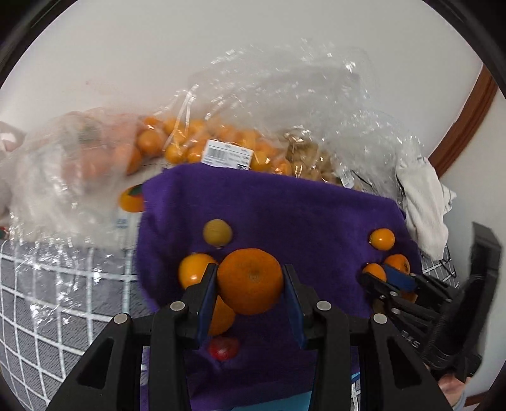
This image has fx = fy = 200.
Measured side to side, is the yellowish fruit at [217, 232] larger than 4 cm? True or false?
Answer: false
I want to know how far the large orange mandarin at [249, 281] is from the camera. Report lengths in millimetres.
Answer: Maybe 97 mm.
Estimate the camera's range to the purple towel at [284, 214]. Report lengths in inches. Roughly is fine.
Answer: Looks like 9 in.
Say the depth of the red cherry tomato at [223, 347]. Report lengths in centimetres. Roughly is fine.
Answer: About 12 cm.
